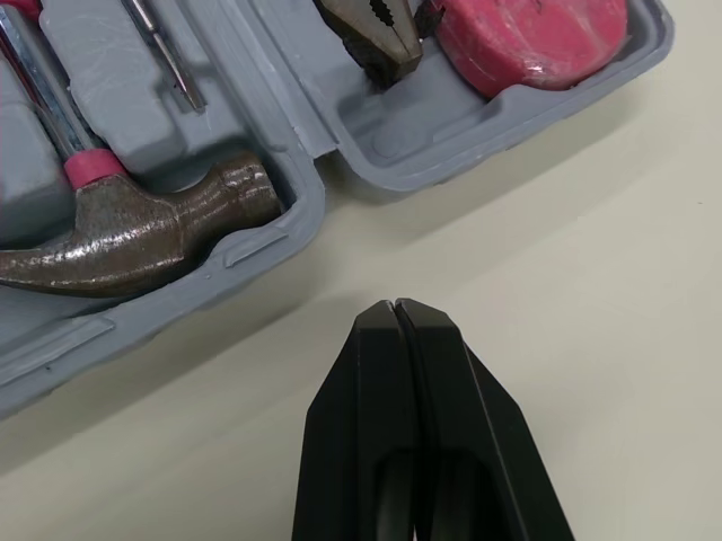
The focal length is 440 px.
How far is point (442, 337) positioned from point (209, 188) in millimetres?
68

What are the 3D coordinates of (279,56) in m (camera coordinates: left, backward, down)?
(0.022, -0.117, -0.057)

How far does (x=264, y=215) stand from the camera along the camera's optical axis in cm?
11.0

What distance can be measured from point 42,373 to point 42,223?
38 millimetres

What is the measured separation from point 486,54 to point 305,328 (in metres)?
0.096

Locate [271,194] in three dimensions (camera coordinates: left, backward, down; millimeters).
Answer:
(23, -110, -19)

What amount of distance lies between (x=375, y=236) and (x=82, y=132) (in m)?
0.080

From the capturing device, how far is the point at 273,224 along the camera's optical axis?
0.107 m

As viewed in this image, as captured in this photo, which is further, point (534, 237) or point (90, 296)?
point (534, 237)

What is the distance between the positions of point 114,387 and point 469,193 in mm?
115

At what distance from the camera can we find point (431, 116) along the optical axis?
0.439 feet

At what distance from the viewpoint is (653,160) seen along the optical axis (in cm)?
15.9

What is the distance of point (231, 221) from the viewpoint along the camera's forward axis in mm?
108

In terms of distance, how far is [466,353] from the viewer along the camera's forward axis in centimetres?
7.4

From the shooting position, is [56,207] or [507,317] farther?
[507,317]

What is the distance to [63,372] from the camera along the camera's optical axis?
0.093 m

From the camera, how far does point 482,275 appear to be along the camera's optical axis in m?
0.136

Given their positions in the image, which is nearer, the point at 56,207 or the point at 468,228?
the point at 56,207

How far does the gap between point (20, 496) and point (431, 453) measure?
10.3 centimetres

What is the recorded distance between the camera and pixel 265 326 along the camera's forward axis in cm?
12.0

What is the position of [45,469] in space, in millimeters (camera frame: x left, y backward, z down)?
(76, -104, 47)
